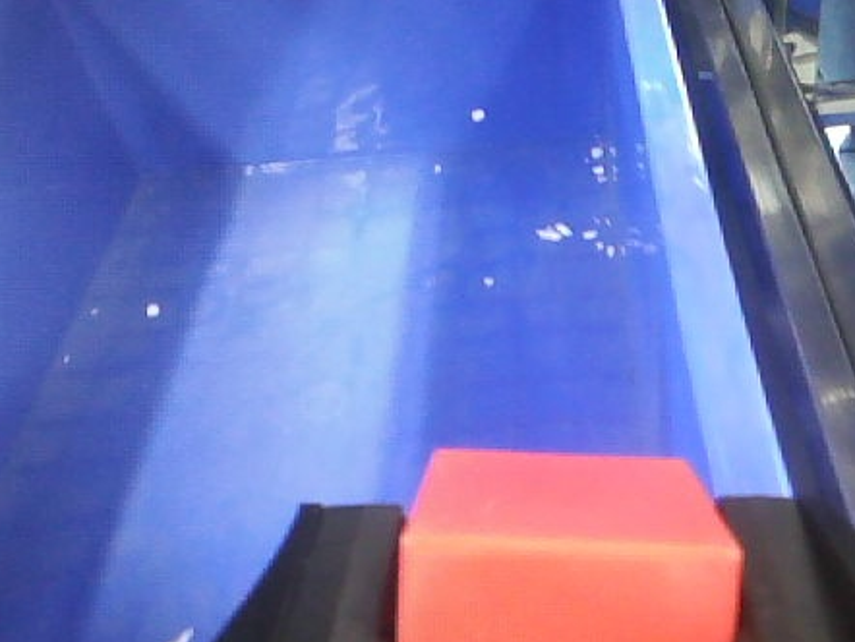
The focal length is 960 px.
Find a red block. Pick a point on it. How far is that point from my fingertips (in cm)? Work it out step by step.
Where the fingertips would meet: pixel (556, 547), depth ~ 12.0 cm
Red block: pixel (569, 619), depth ~ 9.6 cm
Ahead = object depth - fingertip depth = 9.6 - 12.0 = -2.4 cm
Right of the fingertips ~ 0.1 cm
Down from the fingertips ~ 0.1 cm
Total distance = sqrt(ahead**2 + right**2 + down**2) = sqrt((-2.4)**2 + 0.1**2 + 0.1**2) = 2.4 cm
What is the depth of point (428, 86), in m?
0.59
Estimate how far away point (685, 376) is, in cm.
25.2
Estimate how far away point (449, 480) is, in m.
0.12
